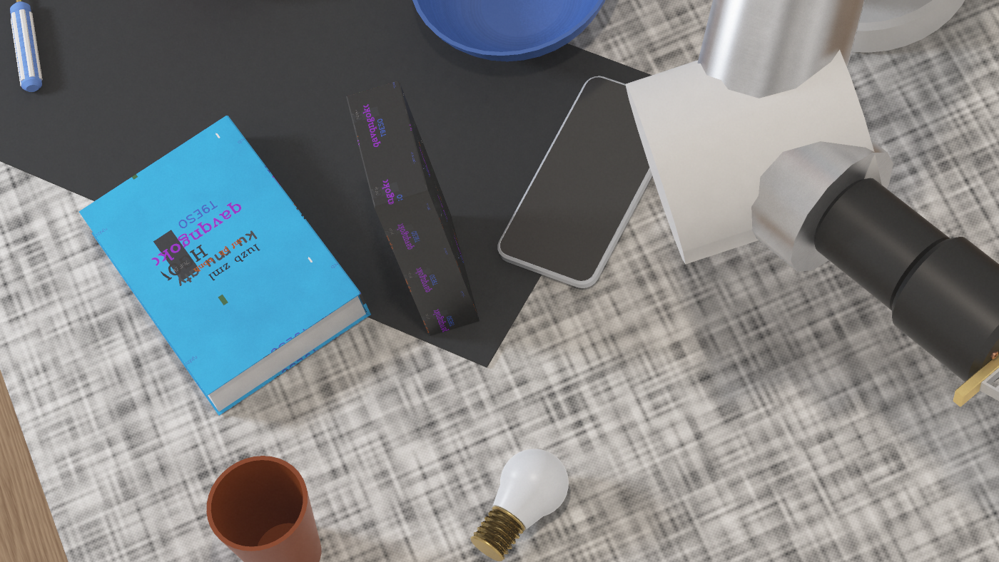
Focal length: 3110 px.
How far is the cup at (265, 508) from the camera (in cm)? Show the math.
True size ≈ 6.8 cm
Opposite edges: (206, 508), (311, 508)
Size in the image = 311 − 206 = 105 px
Depth = focal length × true size ÷ size in the image = 3110 × 6.8 ÷ 105 = 201.4 cm
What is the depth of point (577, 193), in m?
2.092
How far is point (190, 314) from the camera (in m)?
2.074
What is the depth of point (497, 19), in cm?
217.6
